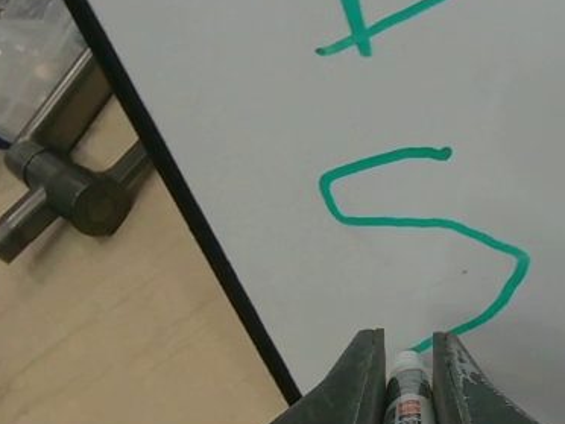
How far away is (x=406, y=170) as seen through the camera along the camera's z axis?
15.5 cm

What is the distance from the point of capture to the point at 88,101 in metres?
0.415

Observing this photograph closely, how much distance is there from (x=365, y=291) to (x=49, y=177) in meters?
0.244

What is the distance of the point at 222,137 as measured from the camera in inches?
6.59

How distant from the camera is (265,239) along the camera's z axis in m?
0.175

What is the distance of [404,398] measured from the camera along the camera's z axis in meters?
0.112

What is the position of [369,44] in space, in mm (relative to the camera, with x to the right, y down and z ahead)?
(20, -37, 147)

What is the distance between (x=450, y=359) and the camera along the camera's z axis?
11.4 cm

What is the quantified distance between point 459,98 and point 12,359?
0.295 m

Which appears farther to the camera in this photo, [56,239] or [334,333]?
[56,239]

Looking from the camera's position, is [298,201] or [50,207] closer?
[298,201]

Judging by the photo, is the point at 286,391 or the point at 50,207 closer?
the point at 286,391

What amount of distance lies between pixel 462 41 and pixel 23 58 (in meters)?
0.334

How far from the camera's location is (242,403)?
271mm

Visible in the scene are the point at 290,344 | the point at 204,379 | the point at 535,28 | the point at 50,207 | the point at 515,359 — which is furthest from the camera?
the point at 50,207

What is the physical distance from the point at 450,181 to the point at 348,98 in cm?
3.1

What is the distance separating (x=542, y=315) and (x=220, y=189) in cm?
8.8

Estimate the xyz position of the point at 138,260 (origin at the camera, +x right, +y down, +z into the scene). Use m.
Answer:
(-0.068, 0.024, 0.344)

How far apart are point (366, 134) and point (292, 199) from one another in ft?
0.086

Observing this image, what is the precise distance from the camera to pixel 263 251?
177 mm

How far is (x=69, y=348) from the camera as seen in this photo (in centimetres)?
34.2

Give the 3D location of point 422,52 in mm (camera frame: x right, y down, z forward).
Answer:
(31, -35, 143)

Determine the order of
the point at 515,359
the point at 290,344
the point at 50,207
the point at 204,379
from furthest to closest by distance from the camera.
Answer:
the point at 50,207 > the point at 204,379 > the point at 290,344 > the point at 515,359
